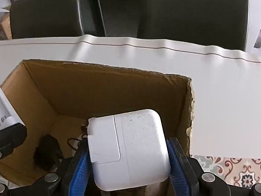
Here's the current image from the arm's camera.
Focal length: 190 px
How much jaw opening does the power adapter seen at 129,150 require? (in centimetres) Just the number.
4.3
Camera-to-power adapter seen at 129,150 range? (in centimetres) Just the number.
9.7
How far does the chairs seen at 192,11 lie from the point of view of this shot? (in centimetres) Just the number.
54.8
